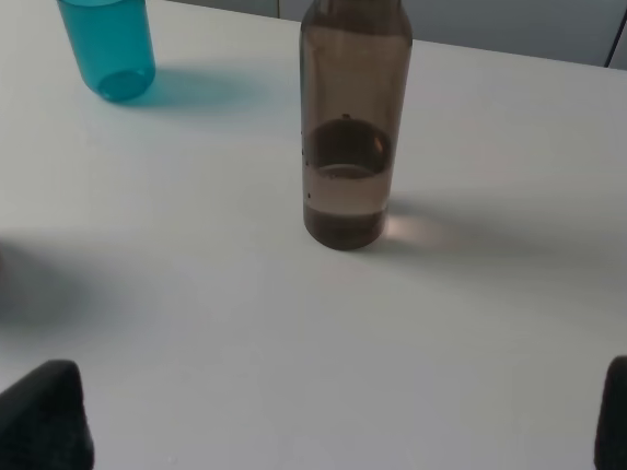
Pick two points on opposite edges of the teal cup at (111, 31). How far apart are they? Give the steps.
Physical size ≈ 6.4 cm
Endpoints: (71, 45), (147, 20)
Apparent size = √((147 - 71)² + (45 - 20)²) = 80 px
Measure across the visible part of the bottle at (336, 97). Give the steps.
Physical size ≈ 5.9 cm
Endpoints: (301, 97), (403, 97)
Apparent size = 403 - 301 = 102 px
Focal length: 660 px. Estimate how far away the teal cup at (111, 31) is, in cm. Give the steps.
Depth = focal length × physical size / apparent size = 660 × 6.4 / 80 = 52.8 cm
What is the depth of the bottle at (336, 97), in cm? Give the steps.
Depth = focal length × physical size / apparent size = 660 × 5.9 / 102 = 38.2 cm
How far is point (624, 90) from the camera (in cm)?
62.8
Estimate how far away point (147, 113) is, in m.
0.572
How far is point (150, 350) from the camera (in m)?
0.414
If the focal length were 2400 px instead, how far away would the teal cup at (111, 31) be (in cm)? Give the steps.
Depth = focal length × physical size / apparent size = 2400 × 6.4 / 80 = 192.0 cm
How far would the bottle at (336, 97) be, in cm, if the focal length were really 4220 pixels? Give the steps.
Depth = focal length × physical size / apparent size = 4220 × 5.9 / 102 = 244.1 cm
